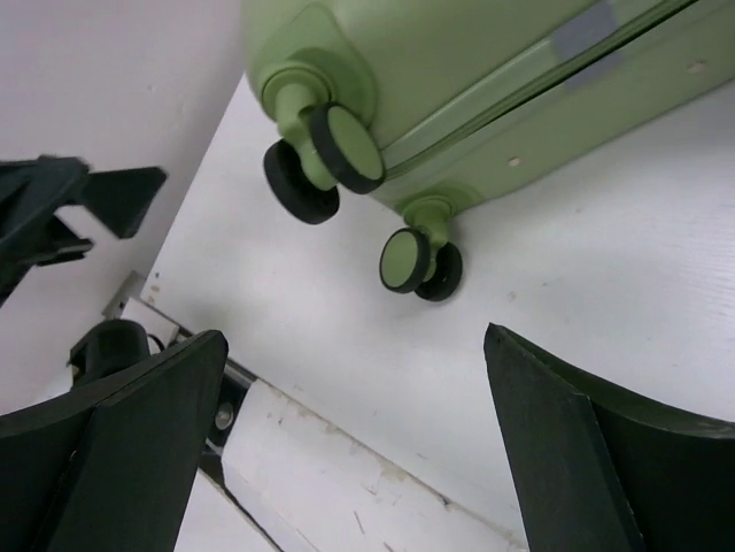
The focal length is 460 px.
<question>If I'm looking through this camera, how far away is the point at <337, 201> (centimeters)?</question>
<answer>Approximately 28.2 centimeters.</answer>
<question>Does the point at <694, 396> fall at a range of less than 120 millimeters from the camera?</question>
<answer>no</answer>
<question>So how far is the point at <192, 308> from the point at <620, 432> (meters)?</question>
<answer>Around 0.632 meters, point to point.</answer>
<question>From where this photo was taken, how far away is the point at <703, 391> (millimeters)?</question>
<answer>About 263 millimeters from the camera.</answer>
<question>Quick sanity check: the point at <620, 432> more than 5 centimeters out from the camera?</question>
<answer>yes</answer>
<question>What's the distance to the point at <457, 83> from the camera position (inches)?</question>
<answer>I'd say 10.4 inches.</answer>
